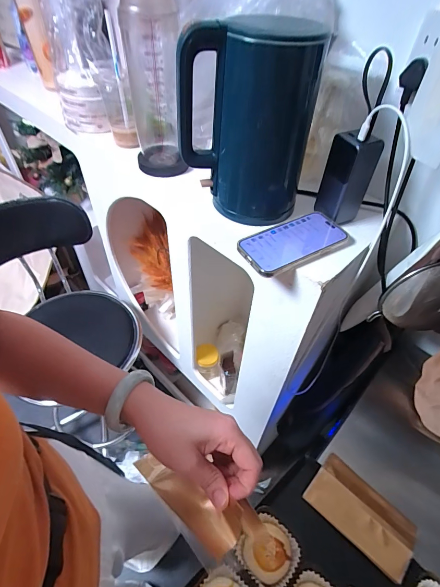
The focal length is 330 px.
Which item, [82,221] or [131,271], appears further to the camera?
[131,271]

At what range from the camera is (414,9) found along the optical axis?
588mm

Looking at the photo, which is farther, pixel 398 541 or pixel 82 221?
pixel 82 221

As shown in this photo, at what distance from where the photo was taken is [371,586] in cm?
40.4

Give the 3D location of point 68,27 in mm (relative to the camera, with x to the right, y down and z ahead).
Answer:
(-315, -553, 677)

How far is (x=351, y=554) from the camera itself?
0.426 metres

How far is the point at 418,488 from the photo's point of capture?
0.757 meters

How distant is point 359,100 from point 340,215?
175 mm

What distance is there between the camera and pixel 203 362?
1004 mm

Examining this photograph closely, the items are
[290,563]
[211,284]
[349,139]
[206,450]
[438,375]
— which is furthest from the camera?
[211,284]

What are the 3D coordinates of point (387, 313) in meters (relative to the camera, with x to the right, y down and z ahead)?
(0.271, 0.033, 0.528)

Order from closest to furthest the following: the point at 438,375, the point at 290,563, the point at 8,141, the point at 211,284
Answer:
the point at 290,563 < the point at 438,375 < the point at 211,284 < the point at 8,141

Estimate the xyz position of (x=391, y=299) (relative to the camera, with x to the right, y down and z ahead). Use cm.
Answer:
(27.0, 0.9, 51.4)

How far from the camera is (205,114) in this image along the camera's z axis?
0.620m

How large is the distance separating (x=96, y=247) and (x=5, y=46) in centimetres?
76.8

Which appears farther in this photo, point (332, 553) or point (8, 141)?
point (8, 141)

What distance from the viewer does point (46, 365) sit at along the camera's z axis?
0.317 meters

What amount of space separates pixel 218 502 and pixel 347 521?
0.276 m

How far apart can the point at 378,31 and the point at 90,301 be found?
976 millimetres

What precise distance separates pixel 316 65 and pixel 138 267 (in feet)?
2.709

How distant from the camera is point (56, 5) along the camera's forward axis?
65.6 centimetres

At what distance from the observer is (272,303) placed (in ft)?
1.821

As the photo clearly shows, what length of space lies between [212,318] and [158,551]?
697mm
